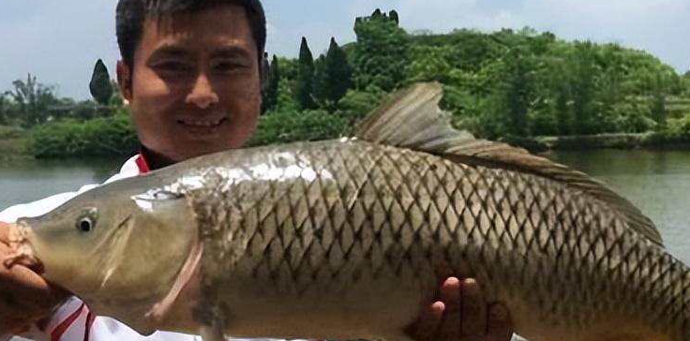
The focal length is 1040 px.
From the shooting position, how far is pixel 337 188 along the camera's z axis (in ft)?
5.69

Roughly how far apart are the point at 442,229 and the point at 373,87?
67.5m

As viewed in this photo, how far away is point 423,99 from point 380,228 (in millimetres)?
258

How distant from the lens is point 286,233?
167 centimetres

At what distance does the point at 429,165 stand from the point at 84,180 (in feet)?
128

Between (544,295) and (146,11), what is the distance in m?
1.11

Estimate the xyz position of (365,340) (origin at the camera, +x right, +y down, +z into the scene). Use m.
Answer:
(0.04, 0.31, 1.87)

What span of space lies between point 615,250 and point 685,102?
67.8 meters

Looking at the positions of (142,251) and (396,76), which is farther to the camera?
(396,76)

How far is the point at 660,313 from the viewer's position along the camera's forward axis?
1.95 metres

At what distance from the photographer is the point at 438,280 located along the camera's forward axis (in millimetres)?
1742

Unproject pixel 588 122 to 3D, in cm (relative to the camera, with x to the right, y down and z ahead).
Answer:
(1404, -279, 5971)

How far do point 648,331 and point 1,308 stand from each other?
1152mm

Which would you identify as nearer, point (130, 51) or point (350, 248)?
point (350, 248)

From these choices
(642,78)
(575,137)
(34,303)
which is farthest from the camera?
(642,78)

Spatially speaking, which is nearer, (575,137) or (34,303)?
(34,303)

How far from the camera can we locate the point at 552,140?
2248 inches

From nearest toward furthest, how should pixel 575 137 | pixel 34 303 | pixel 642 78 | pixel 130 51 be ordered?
pixel 34 303
pixel 130 51
pixel 575 137
pixel 642 78

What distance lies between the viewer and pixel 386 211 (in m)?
1.74

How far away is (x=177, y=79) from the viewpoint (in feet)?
7.50

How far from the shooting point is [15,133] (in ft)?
245

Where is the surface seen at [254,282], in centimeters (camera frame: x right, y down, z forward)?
(-14, 17, 163)

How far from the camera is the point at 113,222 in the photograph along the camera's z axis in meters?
1.63
